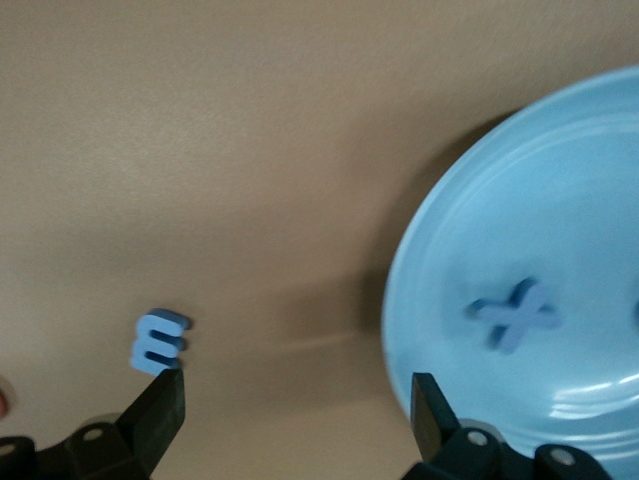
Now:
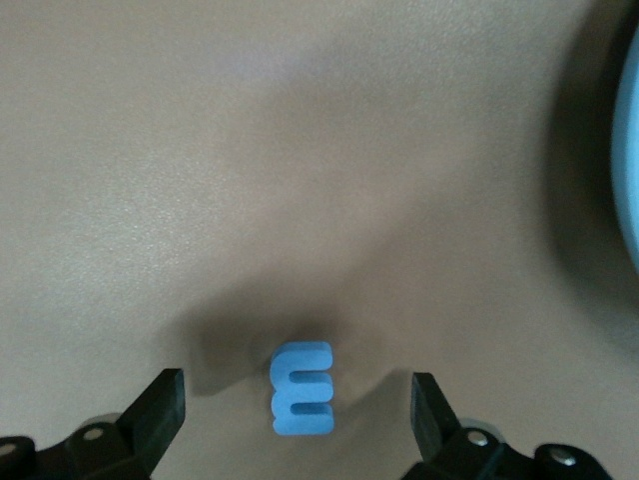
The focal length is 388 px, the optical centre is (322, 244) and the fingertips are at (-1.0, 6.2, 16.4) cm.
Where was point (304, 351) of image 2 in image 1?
[164, 319]
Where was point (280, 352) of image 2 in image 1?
[148, 313]
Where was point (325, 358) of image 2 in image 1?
[177, 329]
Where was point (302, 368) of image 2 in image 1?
[159, 329]
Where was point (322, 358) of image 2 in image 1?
[175, 328]
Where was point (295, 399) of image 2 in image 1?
[149, 348]
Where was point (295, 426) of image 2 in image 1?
[143, 366]
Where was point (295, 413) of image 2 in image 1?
[146, 357]
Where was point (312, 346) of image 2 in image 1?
[171, 317]
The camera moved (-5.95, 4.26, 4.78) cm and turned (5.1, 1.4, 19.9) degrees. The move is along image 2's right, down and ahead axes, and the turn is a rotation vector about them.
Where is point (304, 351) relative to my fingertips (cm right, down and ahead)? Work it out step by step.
In image 1: (164, 319)
Lens distortion: small
With the camera's turn undone = (164, 319) rotated by (-5.1, -1.4, -19.9) degrees = (191, 409)
Disparity in x = 191 - 304 = -113 px
Pixels from centre = 191 - 322 = -131 px
Depth = (focal length * move right - pixels from centre * move ahead) / disparity = (388 * (-5.95) - (-131) * 4.78) / (-113) = (-2308.6 - (-626.18)) / (-113) = -1682.42 / (-113) = 14.9 cm
Right of the camera = (x - centre x) * depth / focal length = (304 - 322) * 14.9 / 388 = -0.7 cm
Down from the camera = (y - centre y) * depth / focal length = (351 - 244) * 14.9 / 388 = 4.1 cm
Offset = (right, down, depth) - fingertips = (-0.7, 4.1, 14.9) - (-1.0, 6.2, 16.4) = (0.3, -2.1, -1.5) cm
Would closing now pinch that exact spot? no
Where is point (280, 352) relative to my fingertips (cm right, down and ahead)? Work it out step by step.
In image 1: (148, 313)
Lens distortion: small
With the camera's turn undone = (148, 313) rotated by (-5.1, -1.4, -19.9) degrees = (173, 409)
Disparity in x = 173 - 280 = -107 px
Pixels from centre = 173 - 322 = -149 px
Depth = (focal length * move right - pixels from centre * move ahead) / disparity = (388 * (-5.95) - (-149) * 4.78) / (-107) = (-2308.6 - (-712.22)) / (-107) = -1596.38 / (-107) = 14.9 cm
Right of the camera = (x - centre x) * depth / focal length = (280 - 322) * 14.9 / 388 = -1.6 cm
Down from the camera = (y - centre y) * depth / focal length = (352 - 244) * 14.9 / 388 = 4.1 cm
Offset = (right, down, depth) - fingertips = (-1.6, 4.1, 14.9) - (-1.0, 6.2, 16.4) = (-0.6, -2.1, -1.5) cm
Would closing now pinch that exact spot? no
